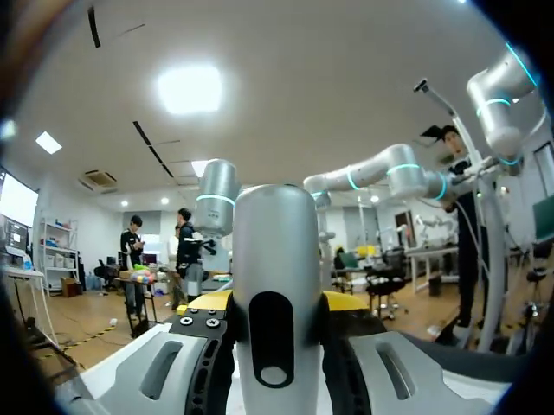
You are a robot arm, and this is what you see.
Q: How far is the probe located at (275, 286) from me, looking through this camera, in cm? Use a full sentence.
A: From the viewpoint of this photo, the probe located at (275, 286) is 7.8cm away.
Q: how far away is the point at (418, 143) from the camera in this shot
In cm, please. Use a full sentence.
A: The range from the camera to the point at (418, 143) is 255.4cm.
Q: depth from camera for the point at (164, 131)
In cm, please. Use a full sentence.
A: From the viewpoint of this photo, the point at (164, 131) is 195.9cm away.
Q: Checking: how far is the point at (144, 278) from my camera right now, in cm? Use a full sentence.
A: The point at (144, 278) lies at roughly 144.5cm from the camera.
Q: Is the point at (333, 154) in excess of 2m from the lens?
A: yes
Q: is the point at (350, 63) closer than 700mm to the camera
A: no
